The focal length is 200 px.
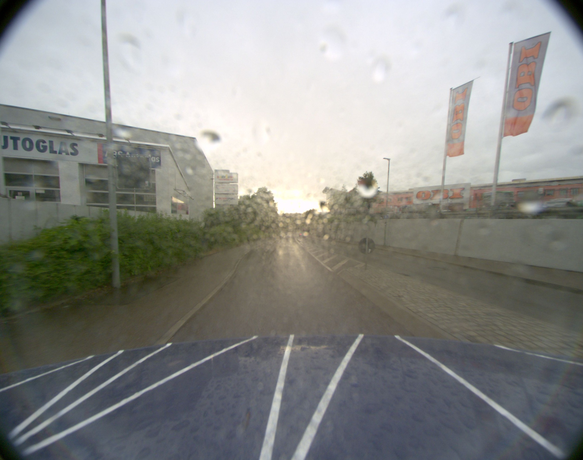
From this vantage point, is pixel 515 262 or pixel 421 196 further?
pixel 421 196

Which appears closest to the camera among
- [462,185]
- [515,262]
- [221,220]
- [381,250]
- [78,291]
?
[78,291]

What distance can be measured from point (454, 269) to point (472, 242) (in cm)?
364

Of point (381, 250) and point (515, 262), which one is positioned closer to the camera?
point (515, 262)

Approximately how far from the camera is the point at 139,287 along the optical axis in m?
5.98

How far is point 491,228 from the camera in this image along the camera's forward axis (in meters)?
10.2

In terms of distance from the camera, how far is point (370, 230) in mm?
22831

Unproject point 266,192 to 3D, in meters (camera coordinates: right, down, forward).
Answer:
(-7.59, -11.74, 60.50)

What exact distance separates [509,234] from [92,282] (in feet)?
50.3

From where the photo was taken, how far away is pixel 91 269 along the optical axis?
4711 mm

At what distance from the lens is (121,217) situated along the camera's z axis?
5.73m

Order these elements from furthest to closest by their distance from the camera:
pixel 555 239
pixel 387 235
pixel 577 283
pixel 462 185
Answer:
pixel 462 185 → pixel 387 235 → pixel 555 239 → pixel 577 283

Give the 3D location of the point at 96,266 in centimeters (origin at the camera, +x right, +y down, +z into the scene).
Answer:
(-461, 81, 481)

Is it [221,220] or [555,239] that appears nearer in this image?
[555,239]

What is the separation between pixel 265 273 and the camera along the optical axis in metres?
8.52

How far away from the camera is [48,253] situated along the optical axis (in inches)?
148

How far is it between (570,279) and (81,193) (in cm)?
2053

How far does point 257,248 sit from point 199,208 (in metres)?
13.6

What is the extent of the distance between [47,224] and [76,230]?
61 centimetres

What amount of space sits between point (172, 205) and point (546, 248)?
1791 centimetres

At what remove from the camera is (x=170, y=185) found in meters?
11.9

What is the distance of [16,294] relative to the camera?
3356mm

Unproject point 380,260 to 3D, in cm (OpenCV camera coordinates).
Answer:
(487, 159, 1141)
